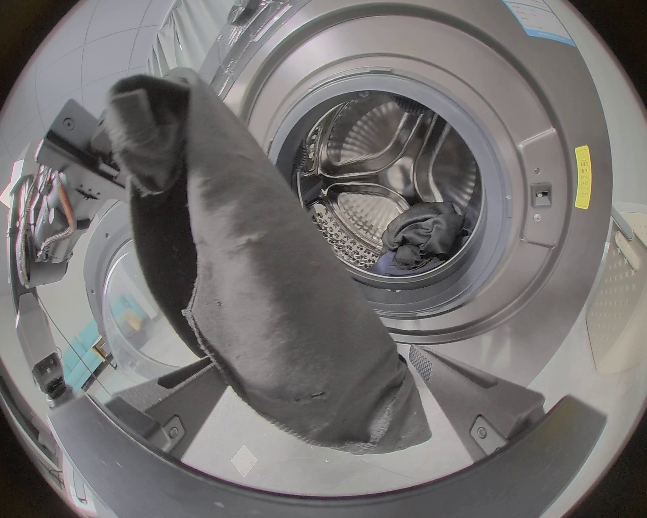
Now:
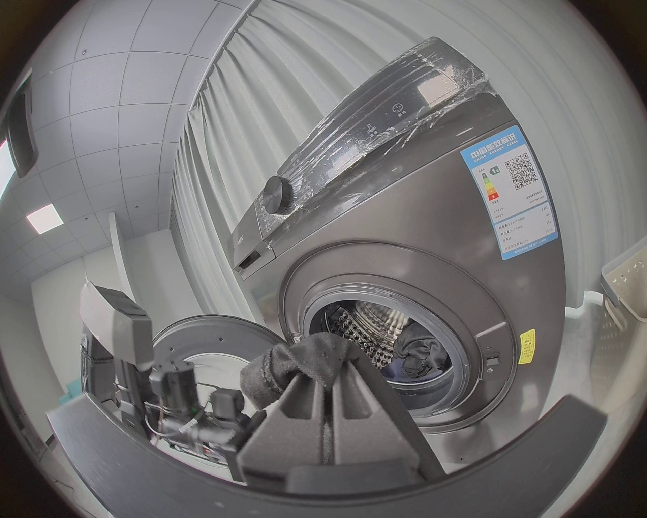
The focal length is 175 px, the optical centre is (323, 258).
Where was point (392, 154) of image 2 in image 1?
out of view
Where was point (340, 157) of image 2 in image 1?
out of view
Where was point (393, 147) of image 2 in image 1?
out of view
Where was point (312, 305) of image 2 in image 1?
[277, 134]
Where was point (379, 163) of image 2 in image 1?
out of view
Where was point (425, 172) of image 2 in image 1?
out of view
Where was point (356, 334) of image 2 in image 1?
[337, 232]
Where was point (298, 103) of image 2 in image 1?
out of view
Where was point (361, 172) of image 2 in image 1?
out of view
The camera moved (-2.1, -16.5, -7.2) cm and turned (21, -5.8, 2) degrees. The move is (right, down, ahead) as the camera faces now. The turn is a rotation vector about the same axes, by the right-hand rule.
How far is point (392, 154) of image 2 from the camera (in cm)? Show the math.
In image 1: out of view, so can't triangulate
Depth by eye ~ 15.4 cm
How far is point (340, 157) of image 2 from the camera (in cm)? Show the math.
In image 1: out of view, so can't triangulate
Depth by eye ~ 18.4 cm
